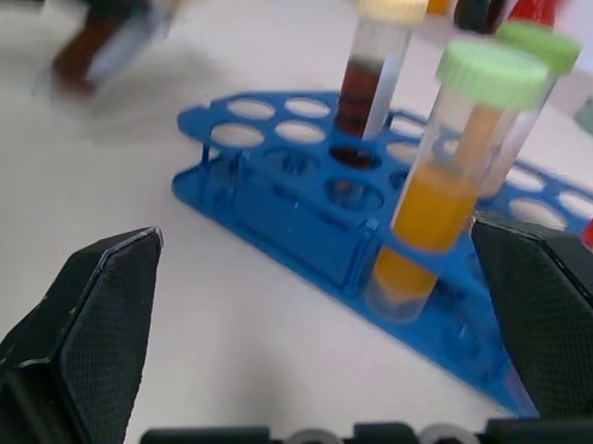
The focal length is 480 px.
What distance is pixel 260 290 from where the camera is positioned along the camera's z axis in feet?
0.713

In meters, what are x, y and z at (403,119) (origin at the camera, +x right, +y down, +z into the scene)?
(0.065, -0.063, 0.297)

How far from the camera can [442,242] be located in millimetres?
192

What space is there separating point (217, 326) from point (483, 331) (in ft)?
0.377

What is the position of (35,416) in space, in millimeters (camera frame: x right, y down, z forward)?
(-33, 25, 59)

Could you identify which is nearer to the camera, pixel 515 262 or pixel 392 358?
pixel 515 262

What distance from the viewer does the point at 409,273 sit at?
0.659ft

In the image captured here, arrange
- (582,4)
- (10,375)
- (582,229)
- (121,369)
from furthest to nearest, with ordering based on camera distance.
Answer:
(582,4), (582,229), (121,369), (10,375)

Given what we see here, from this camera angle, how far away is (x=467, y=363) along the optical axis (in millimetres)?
200

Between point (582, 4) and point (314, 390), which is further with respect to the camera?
point (582, 4)

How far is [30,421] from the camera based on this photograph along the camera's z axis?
0.192 feet

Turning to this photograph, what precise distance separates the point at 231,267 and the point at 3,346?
166mm

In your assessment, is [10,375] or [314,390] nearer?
[10,375]

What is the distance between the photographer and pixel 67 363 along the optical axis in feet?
0.197

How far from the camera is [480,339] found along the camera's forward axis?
20.8 centimetres

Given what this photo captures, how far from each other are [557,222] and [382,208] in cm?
11.3

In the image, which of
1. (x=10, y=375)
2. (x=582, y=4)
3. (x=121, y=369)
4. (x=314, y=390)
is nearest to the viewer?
(x=10, y=375)

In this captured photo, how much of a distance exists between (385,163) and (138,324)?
0.183 m

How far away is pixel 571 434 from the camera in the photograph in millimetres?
48

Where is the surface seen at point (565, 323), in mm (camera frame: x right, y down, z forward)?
(40, 15, 71)

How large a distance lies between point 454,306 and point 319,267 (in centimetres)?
6.5

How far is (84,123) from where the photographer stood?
11.67 inches
